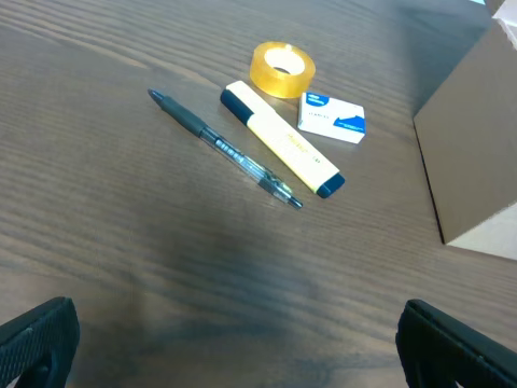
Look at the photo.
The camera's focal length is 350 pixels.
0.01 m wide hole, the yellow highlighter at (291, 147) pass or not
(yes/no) No.
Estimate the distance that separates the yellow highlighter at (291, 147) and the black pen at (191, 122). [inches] My estimate is 3.0 in.
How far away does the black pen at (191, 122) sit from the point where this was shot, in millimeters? The camera is 255 mm from the black pen at (191, 122).
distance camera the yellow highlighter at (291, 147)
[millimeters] Its depth is about 255 mm.
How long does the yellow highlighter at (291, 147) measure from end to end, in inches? I make the yellow highlighter at (291, 147) about 4.6 in.
